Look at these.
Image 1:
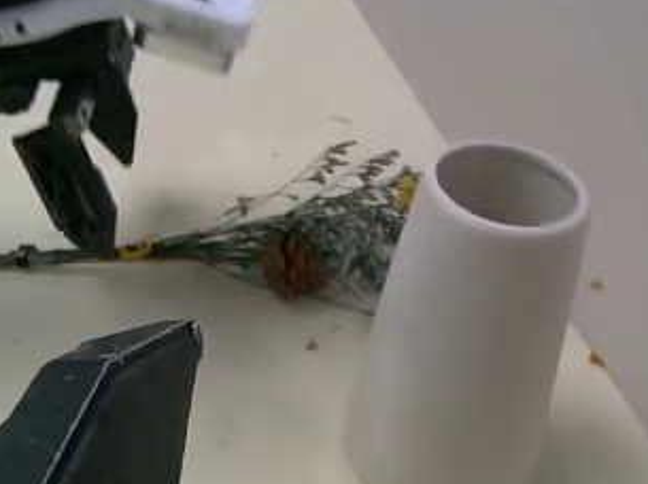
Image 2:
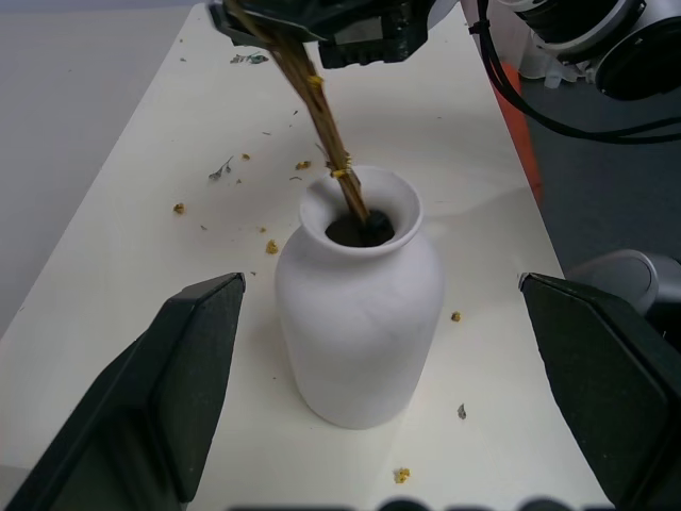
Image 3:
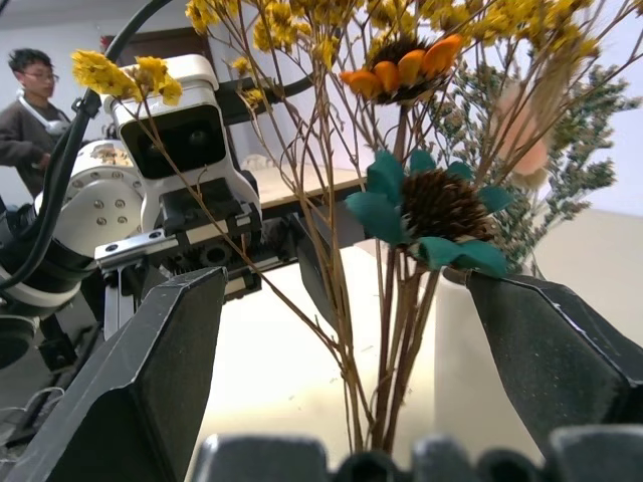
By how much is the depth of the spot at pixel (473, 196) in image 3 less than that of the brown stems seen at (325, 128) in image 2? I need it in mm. 26 millimeters
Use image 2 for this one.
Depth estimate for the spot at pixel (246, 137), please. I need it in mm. 410 millimeters
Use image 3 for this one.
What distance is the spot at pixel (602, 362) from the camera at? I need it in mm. 61 millimeters
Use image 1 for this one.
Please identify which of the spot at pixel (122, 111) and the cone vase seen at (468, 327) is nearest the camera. the cone vase seen at (468, 327)
